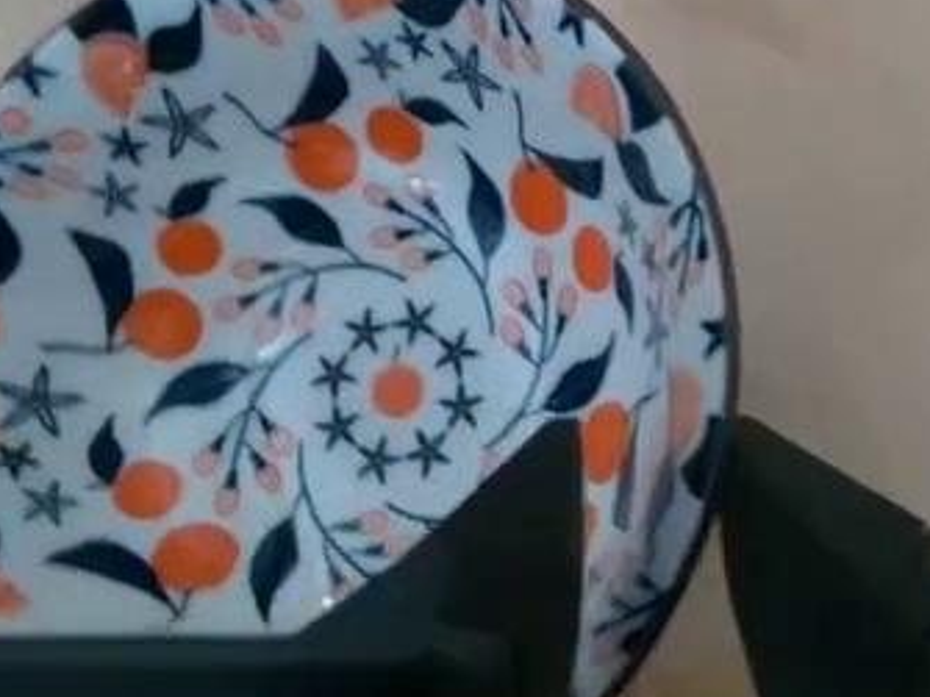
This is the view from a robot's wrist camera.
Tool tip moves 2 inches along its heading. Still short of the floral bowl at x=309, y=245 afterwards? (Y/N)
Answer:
N
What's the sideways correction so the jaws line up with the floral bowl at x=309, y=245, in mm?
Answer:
left 51
